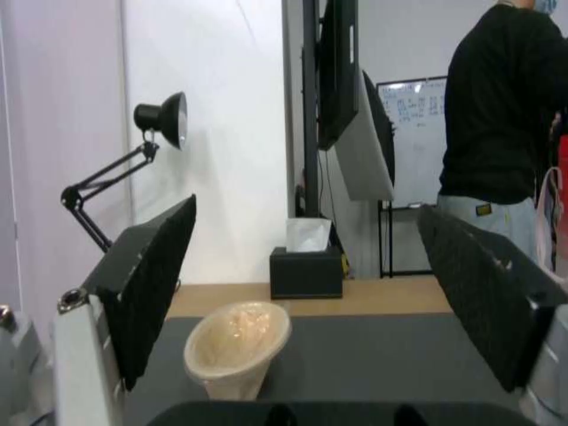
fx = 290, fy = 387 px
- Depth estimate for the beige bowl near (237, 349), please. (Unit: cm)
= 50.4
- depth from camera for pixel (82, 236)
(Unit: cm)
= 97.8
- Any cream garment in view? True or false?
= False.
